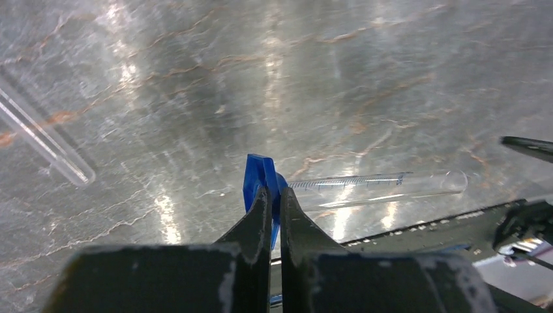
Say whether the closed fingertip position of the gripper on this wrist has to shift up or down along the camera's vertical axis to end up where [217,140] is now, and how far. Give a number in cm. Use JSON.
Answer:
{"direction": "up", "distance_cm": 3.0}

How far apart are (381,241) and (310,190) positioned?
0.13 m

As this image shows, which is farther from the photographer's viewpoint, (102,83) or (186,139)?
(186,139)

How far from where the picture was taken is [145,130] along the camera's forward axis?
17.0cm

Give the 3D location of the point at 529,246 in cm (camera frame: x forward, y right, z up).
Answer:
(44.4, 39.5, -14.2)

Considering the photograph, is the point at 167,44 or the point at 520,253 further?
the point at 520,253

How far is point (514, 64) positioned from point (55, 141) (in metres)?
0.34

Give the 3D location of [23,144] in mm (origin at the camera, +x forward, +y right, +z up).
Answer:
(154, -142, 7)

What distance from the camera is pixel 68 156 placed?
0.539 feet

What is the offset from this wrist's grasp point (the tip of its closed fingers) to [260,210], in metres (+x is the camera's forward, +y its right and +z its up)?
(-0.043, -0.006, -0.001)

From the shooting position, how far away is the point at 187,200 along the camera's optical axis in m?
0.21

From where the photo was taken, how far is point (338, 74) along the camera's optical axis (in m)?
0.19

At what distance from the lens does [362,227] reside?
29.2 centimetres

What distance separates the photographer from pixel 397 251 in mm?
337

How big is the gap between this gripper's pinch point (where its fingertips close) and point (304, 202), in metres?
0.10

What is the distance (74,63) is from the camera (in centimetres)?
14.1

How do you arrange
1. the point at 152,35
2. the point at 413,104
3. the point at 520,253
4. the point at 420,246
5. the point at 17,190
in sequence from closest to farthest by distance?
the point at 152,35 → the point at 17,190 → the point at 413,104 → the point at 420,246 → the point at 520,253

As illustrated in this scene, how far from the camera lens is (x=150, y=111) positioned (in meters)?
0.17

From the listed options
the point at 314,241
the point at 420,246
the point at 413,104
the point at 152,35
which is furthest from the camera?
the point at 420,246

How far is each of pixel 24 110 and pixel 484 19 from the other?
11.63 inches

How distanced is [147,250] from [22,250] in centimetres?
22.6

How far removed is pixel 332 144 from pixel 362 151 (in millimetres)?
31

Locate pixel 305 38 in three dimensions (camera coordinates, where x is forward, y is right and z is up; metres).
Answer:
(0.170, 0.015, 0.072)

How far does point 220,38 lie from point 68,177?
12.5 cm

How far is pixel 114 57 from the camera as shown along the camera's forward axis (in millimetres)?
145

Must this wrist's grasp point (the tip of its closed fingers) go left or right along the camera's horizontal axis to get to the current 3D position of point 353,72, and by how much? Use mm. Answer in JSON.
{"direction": "right", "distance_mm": 52}
